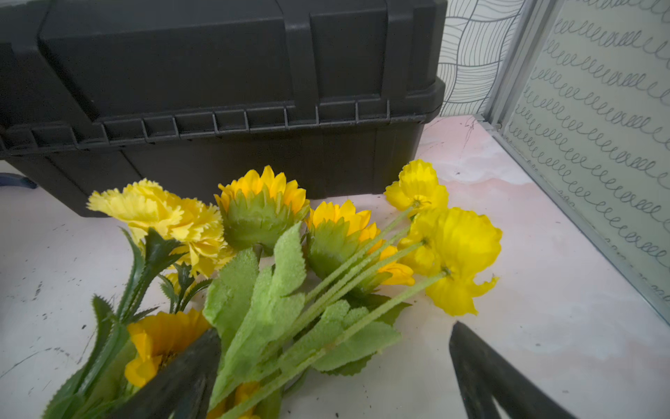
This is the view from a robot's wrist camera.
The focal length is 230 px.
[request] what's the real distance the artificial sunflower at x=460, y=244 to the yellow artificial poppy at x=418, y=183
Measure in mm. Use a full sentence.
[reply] The distance separating the artificial sunflower at x=460, y=244 and the yellow artificial poppy at x=418, y=183 is roughly 100 millimetres.
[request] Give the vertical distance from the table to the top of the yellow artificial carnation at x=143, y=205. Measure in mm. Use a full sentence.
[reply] The top of the yellow artificial carnation at x=143, y=205 is 113 millimetres above the table.
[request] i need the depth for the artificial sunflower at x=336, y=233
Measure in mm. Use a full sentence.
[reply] In this image, the depth of the artificial sunflower at x=336, y=233 is roughly 175 millimetres.
